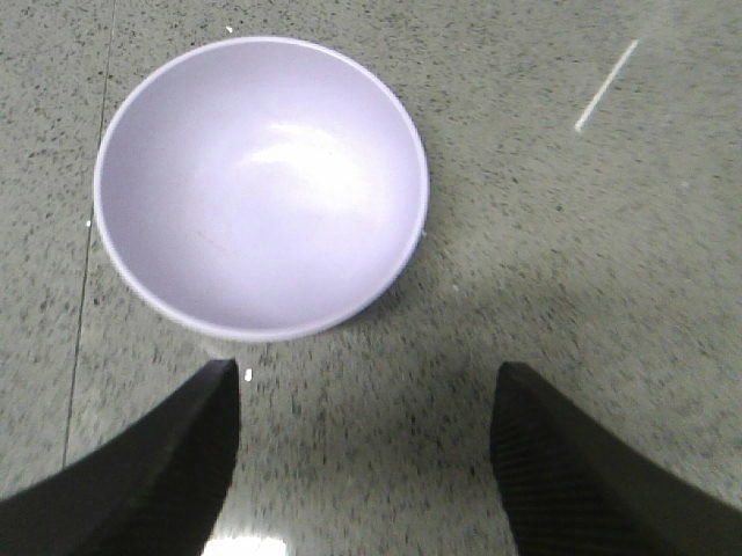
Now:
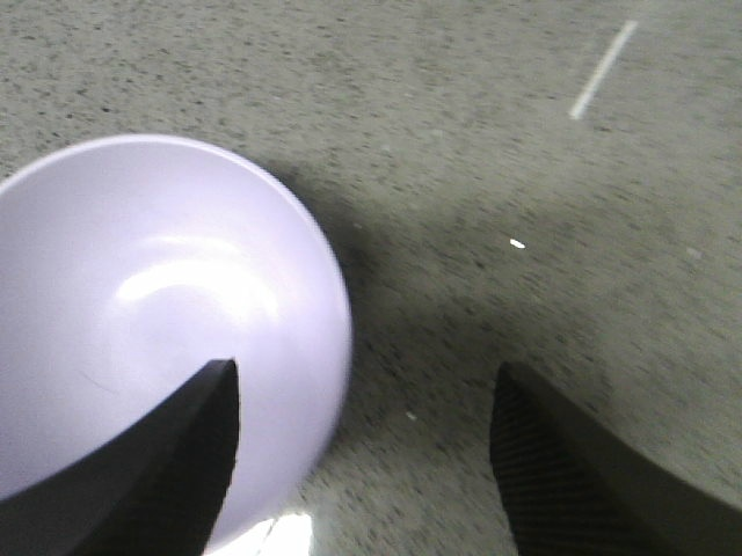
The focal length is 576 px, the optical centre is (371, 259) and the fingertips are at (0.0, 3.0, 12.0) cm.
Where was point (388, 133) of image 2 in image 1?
[446, 78]
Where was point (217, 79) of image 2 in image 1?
[311, 26]
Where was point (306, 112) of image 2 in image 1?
[381, 56]
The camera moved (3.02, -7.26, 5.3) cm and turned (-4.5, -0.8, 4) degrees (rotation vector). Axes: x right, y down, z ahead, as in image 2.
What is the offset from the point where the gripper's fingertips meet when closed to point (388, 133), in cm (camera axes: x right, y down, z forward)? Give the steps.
Match in image 1: (446, 78)
Lens distortion: small
Without the rotation = (446, 78) rotated by (4.5, 0.8, -4) degrees = (442, 21)
Shift in y = 21 − 133 = -112 px
Pixels from centre = 21 − 259 = -238 px
Depth = (focal length × move down − pixels from centre × move ahead) / shift = (576 × (-7.26) − (-238) × 5.3) / (-112) = (-4181.76 − (-1261.4)) / (-112) = -2920.36 / (-112) = 26.1 cm
Right of the camera = (x − centre x) × depth / focal length = (388 − 371) × 26.1 / 576 = 0.8 cm
Down from the camera = (y − centre y) × depth / focal length = (133 − 259) × 26.1 / 576 = -5.7 cm
From the fingertips = (right, down, depth) − fingertips = (0.8, -5.7, 26.1) − (0.0, 3.0, 12.0) = (0.8, -8.7, 14.1) cm
Would closing now pinch that exact spot? no
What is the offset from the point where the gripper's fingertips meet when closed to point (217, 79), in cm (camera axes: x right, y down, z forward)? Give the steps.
Match in image 1: (311, 26)
Lens distortion: small
Without the rotation = (311, 26) rotated by (4.5, 0.8, -4) degrees = (299, -23)
Shift in y = -23 − 79 = -102 px
Pixels from centre = -23 − 259 = -282 px
Depth = (focal length × move down − pixels from centre × move ahead) / shift = (576 × (-7.26) − (-282) × 5.3) / (-102) = (-4181.76 − (-1494.6)) / (-102) = -2687.16 / (-102) = 26.3 cm
Right of the camera = (x − centre x) × depth / focal length = (217 − 371) × 26.3 / 576 = -7.0 cm
Down from the camera = (y − centre y) × depth / focal length = (79 − 259) × 26.3 / 576 = -8.2 cm
From the fingertips = (right, down, depth) − fingertips = (-7.0, -8.2, 26.3) − (0.0, 3.0, 12.0) = (-7.0, -11.2, 14.3) cm
Would closing now pinch that exact spot? no
